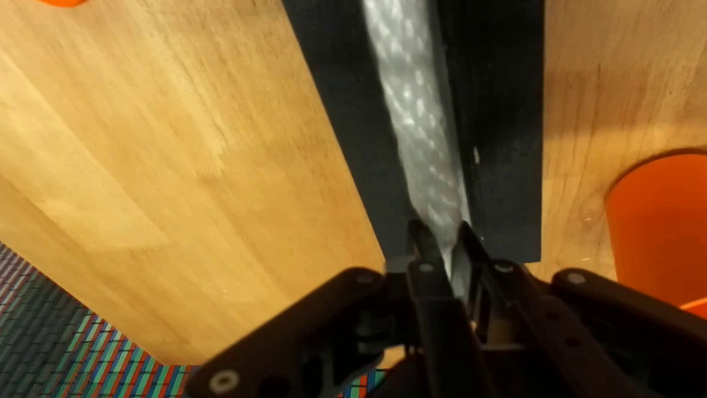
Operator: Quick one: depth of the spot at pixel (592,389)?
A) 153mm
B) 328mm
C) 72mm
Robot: C
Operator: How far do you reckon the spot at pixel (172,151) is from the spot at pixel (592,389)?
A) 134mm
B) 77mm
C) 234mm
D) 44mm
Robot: C
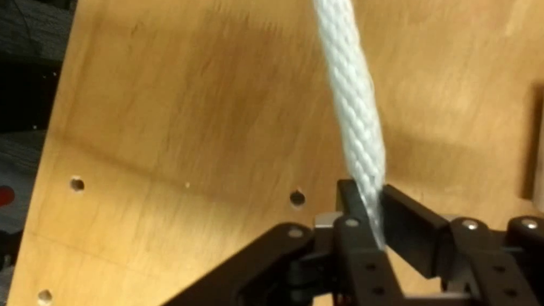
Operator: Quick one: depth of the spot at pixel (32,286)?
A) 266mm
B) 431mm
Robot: A
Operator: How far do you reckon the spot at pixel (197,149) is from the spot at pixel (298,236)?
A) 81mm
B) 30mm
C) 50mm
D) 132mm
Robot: D
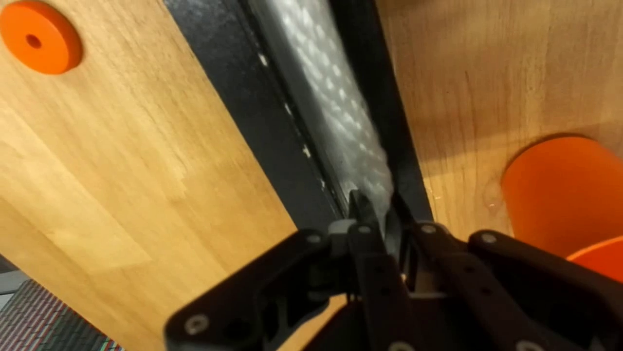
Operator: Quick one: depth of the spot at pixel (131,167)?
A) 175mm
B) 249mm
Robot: B
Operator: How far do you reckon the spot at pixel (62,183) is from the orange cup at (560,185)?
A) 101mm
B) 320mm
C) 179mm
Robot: B
